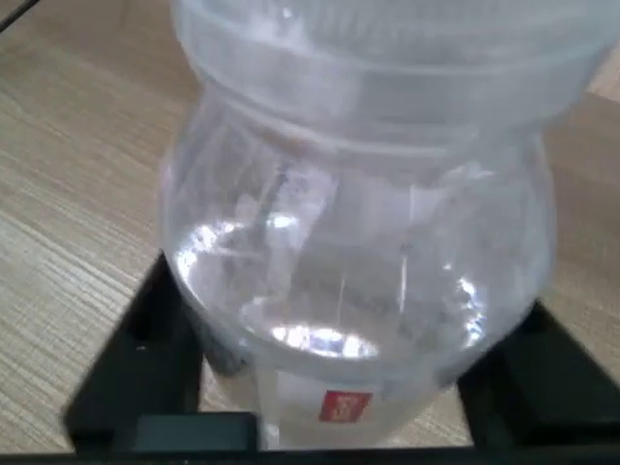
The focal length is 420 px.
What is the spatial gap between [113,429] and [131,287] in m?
0.145

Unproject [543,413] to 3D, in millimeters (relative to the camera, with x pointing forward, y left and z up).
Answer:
(70, -37, -29)

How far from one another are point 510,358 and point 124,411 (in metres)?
0.068

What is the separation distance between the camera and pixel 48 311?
0.184 m

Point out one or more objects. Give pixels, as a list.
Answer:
- clear water bottle (358, 258)

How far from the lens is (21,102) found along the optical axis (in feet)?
0.822

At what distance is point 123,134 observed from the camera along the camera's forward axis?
9.78 inches

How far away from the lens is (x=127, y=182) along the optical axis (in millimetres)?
229

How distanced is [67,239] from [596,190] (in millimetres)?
317

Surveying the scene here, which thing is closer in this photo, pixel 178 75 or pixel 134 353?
pixel 134 353

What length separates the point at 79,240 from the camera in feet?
0.674

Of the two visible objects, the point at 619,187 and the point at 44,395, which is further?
the point at 619,187

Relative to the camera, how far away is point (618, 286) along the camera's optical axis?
0.241 meters

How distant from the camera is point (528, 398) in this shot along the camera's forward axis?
0.072 metres

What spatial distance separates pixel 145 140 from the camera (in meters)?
0.248

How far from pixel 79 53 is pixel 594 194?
0.358 metres

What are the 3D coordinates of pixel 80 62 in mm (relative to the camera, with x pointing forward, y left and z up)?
(278, 160, 118)

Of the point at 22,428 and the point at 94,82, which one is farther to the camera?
the point at 94,82
